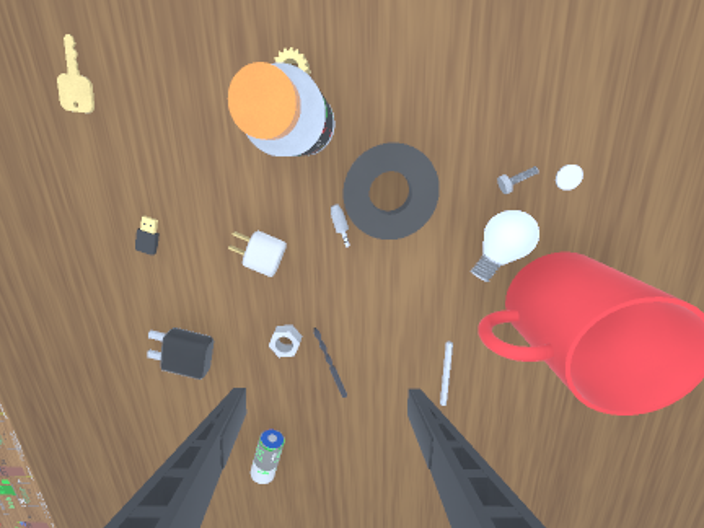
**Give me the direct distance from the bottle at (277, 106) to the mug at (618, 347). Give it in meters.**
0.298 meters

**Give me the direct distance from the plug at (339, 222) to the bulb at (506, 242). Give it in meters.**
0.124 meters

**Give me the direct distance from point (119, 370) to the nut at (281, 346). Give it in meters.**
0.178 meters

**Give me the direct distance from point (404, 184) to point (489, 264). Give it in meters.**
0.090 meters

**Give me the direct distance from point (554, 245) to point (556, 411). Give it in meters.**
0.168 meters

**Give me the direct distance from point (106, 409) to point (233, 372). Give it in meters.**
0.158 meters

